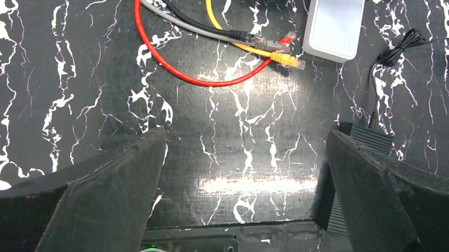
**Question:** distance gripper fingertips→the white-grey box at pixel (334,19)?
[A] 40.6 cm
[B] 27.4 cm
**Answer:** B

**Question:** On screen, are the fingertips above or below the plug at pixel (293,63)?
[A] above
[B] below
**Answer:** B

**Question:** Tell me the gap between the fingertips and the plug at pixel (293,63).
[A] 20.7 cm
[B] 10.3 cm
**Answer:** A

